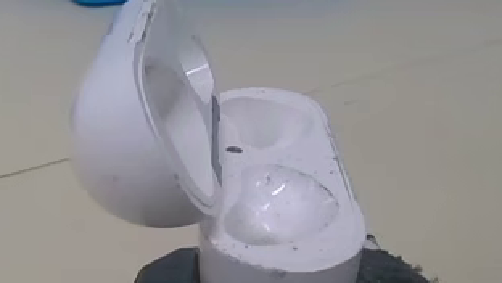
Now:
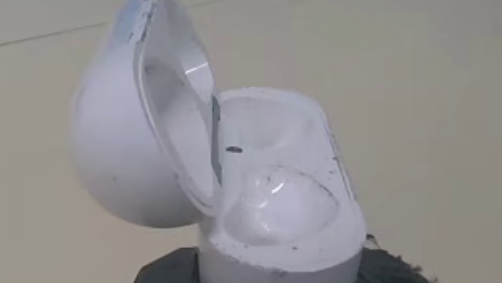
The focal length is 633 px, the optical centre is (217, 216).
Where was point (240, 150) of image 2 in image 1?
moved
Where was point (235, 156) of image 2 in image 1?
moved
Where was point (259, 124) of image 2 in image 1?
moved
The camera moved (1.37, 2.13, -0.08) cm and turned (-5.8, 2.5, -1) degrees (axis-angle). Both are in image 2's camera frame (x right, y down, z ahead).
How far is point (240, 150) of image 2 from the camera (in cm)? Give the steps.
Match in image 1: it moved, so can't triangulate
Depth ≈ 8.6 cm
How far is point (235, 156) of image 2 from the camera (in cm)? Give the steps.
Match in image 1: it moved, so can't triangulate
Depth ≈ 8.5 cm
